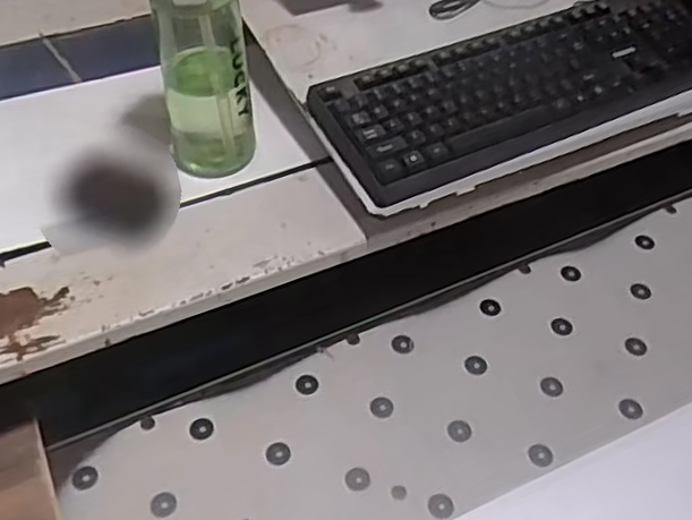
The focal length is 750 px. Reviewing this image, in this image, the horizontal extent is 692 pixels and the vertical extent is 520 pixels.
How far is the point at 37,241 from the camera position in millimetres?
617

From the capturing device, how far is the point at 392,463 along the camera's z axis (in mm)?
639

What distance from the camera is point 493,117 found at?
665 mm

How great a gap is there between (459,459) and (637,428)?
0.171m

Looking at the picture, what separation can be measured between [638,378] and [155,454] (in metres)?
0.440

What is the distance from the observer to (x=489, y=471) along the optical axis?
640mm

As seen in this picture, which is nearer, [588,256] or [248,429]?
[248,429]

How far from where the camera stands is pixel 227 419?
0.653 m

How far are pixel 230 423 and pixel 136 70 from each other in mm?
370

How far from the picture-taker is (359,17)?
763 millimetres

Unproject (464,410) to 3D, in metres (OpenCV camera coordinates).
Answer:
(0.106, 0.134, 0.672)

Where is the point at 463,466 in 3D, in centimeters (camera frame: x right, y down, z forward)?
(10.0, 17.5, 64.1)

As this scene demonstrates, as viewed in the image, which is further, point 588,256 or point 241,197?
point 588,256

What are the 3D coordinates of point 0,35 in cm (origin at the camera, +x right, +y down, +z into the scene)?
(-36.3, -23.6, 78.9)

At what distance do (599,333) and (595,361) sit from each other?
3.2 cm

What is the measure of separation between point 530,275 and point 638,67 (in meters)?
0.230

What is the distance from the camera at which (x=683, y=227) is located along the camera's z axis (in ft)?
2.725

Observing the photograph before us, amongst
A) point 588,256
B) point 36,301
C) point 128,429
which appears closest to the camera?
point 36,301

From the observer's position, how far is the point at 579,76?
720 millimetres

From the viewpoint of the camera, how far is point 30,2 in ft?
2.726

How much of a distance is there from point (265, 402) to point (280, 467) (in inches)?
2.39

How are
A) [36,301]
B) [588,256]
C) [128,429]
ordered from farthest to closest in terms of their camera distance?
[588,256] → [128,429] → [36,301]

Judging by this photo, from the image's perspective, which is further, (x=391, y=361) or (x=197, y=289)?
(x=391, y=361)
